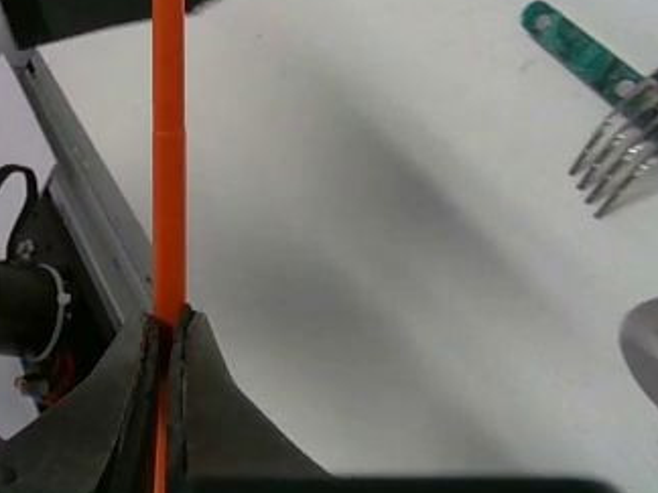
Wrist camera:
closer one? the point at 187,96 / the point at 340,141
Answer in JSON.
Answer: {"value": "point at 340,141"}
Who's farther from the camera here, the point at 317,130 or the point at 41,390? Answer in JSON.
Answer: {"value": "point at 41,390"}
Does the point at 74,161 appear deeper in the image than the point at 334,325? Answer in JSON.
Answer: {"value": true}
